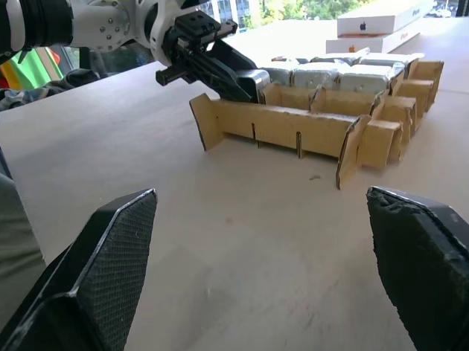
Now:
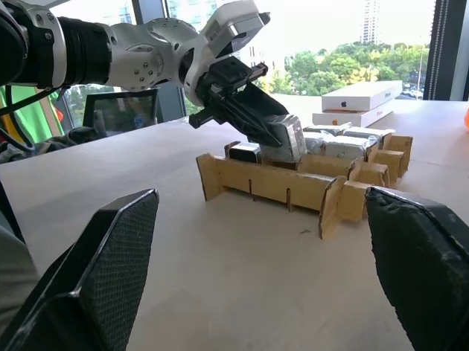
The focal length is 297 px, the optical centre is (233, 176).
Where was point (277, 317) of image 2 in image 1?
[283, 278]
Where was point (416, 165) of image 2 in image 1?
[444, 96]
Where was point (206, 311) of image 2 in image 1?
[206, 272]
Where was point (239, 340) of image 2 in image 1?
[241, 304]
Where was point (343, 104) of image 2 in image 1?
[362, 27]
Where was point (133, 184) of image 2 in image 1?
[130, 131]
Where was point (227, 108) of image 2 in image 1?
moved
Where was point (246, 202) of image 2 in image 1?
[250, 147]
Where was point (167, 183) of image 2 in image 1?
[165, 128]
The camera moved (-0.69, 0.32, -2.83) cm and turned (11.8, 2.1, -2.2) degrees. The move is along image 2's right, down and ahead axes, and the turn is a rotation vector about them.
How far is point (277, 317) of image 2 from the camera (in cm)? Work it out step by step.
Same point in image 1: (283, 278)
Lens distortion: small
Without the rotation = (283, 278) rotated by (-11.8, -2.1, 2.2) degrees = (271, 354)
Disparity in y = 354 - 317 = 37 px
Pixels from centre = 354 - 176 = 178 px
Depth = (focal length * move down - pixels from centre * move ahead) / disparity = (297 * 0.32 - 178 * (-2.83)) / 37 = (95.04 - (-503.74)) / 37 = 598.78 / 37 = 16.2 cm
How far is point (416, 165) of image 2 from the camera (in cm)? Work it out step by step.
Same point in image 1: (444, 96)
Lens distortion: small
Without the rotation = (444, 96) rotated by (-11.8, -2.1, 2.2) degrees = (424, 168)
Disparity in x = 424 - 416 = 8 px, too small to triangulate
Depth ≈ 33.9 cm
